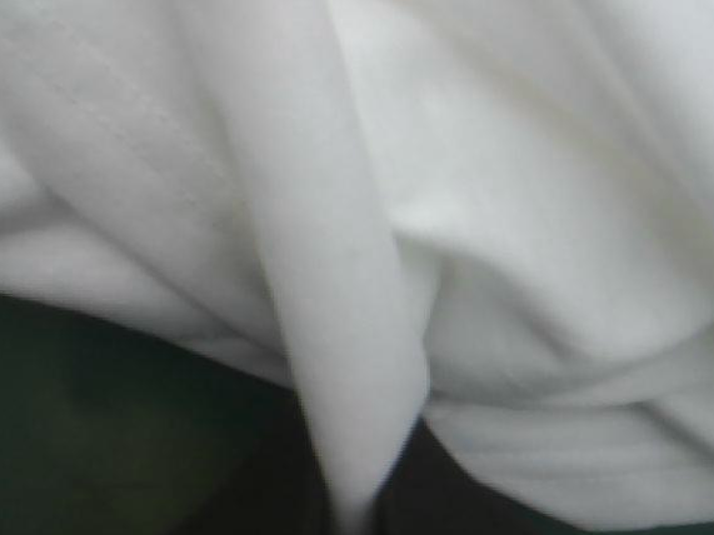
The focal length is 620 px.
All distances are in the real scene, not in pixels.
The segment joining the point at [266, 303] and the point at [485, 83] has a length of 4.9cm.
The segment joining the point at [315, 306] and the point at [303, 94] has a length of 2.8cm.
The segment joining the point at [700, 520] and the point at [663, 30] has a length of 9.7cm.
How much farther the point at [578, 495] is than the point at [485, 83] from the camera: 2.8cm.
